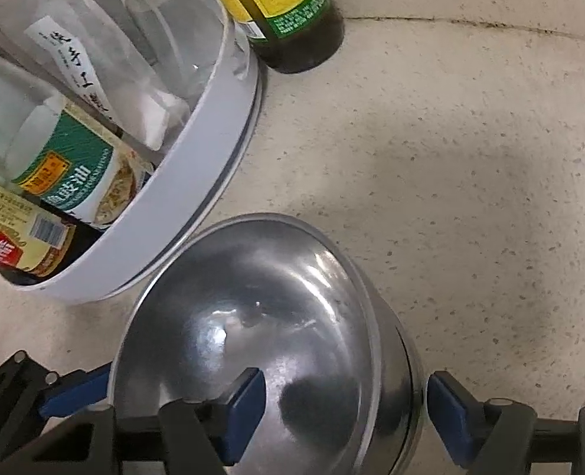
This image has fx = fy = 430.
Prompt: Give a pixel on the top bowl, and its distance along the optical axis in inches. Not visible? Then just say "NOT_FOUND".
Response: (258, 333), 6.6 inches

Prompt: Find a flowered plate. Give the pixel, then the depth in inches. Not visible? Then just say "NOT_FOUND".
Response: NOT_FOUND

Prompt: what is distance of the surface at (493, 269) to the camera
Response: 8.0 inches

